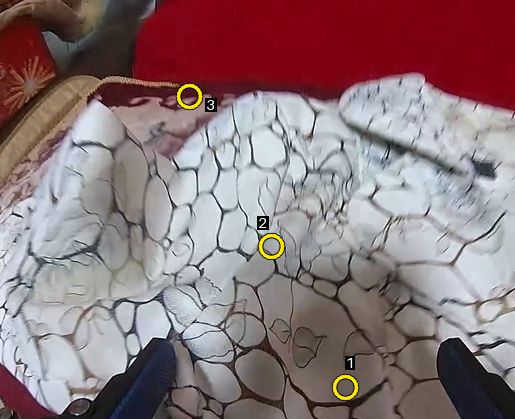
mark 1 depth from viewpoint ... 118 mm
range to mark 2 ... 152 mm
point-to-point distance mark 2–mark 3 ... 358 mm
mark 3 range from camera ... 435 mm
